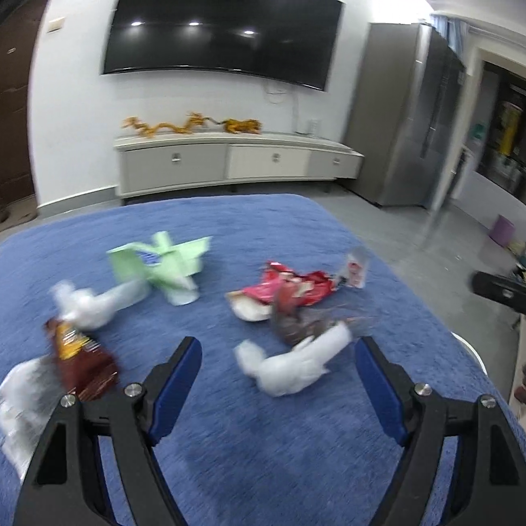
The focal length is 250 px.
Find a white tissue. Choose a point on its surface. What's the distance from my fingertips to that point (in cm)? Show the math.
Where the fingertips would meet: at (278, 337), depth: about 13.1 cm
White tissue: at (287, 373), depth: about 15.0 cm
Forward = object depth - fingertip depth = 15.0 - 13.1 = 1.9 cm
Right of the fingertips: about 0.6 cm
Down from the fingertips: about 3.0 cm
Straight-line distance = sqrt(forward^2 + right^2 + down^2) = sqrt(1.9^2 + 0.6^2 + 3.0^2) = 3.6 cm
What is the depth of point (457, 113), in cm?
164.3
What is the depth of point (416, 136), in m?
1.568
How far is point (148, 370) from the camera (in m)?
0.156
